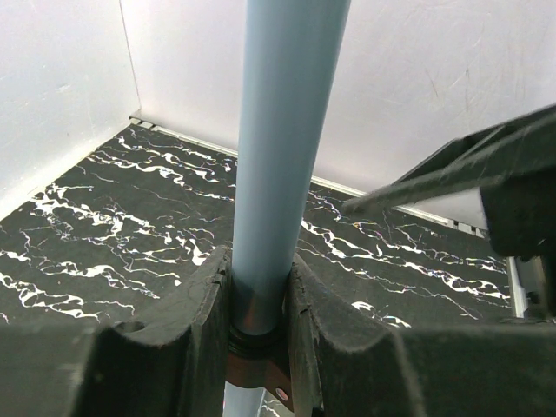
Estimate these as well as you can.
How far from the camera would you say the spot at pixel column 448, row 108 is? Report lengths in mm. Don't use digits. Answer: five hundred sixty-two millimetres
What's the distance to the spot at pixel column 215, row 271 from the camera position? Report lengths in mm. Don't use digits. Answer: one hundred fourteen millimetres
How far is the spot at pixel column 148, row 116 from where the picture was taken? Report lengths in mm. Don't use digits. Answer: seven hundred seventy-five millimetres
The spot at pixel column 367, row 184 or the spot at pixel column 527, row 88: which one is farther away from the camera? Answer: the spot at pixel column 367, row 184
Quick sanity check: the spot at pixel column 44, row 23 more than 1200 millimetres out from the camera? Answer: no
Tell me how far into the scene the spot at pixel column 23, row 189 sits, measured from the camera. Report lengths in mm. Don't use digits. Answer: five hundred fifty-three millimetres
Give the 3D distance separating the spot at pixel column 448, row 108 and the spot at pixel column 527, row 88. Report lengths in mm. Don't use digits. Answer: ninety-eight millimetres
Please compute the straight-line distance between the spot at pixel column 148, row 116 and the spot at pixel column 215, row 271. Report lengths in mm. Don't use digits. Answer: seven hundred thirty-seven millimetres
